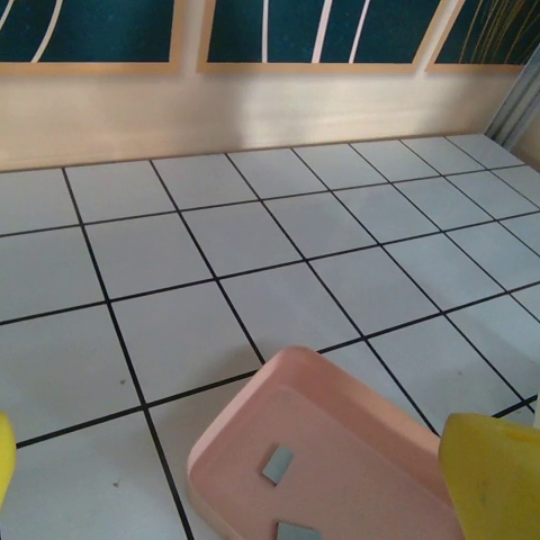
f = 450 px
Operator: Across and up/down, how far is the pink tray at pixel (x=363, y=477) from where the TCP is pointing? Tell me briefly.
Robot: That's 95mm to the right and 186mm down.
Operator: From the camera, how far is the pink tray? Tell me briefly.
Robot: 301mm or so.
